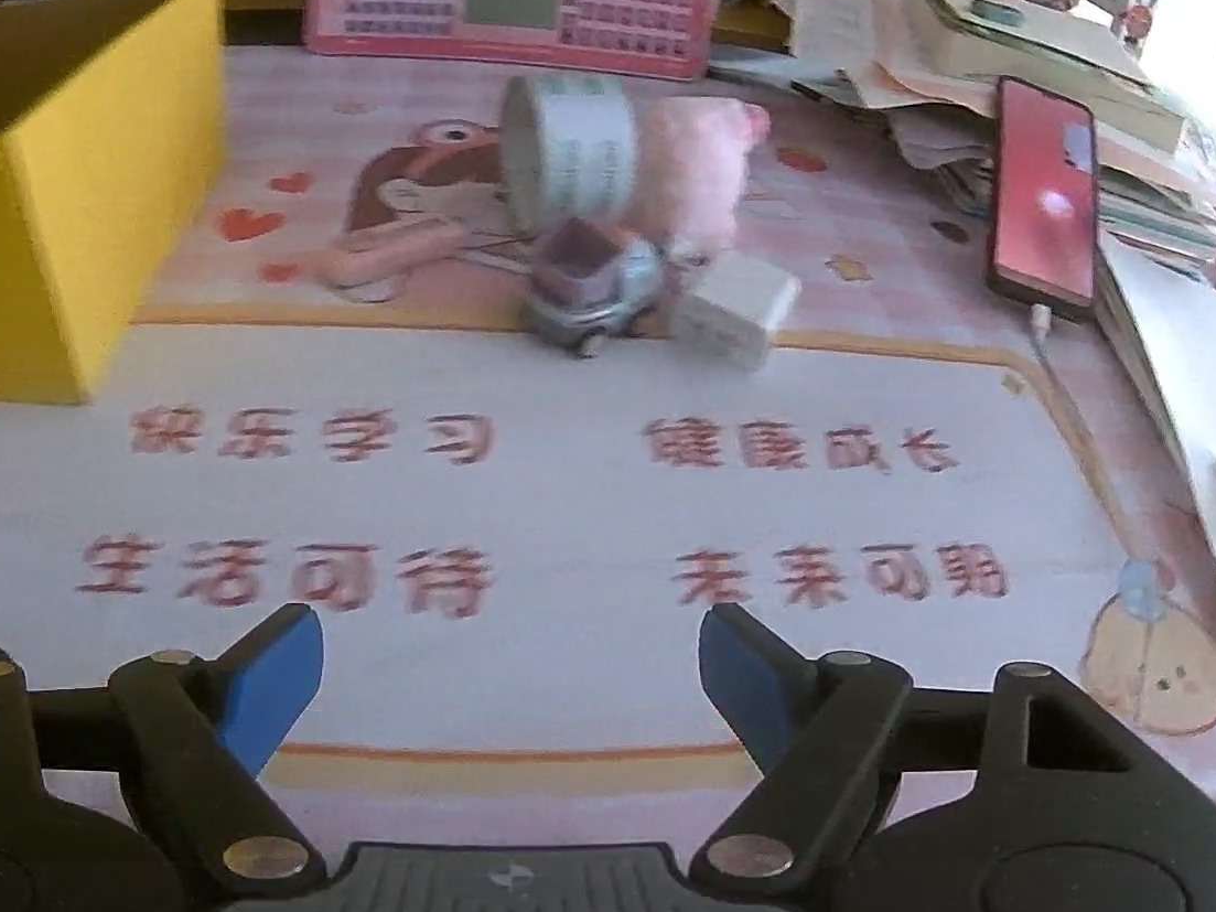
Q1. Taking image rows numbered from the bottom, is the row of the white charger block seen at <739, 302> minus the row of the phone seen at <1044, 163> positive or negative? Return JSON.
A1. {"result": "negative"}

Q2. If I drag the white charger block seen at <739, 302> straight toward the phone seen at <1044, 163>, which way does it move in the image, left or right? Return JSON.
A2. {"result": "right"}

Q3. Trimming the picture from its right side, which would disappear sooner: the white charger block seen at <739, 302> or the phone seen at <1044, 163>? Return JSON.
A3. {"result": "the phone"}

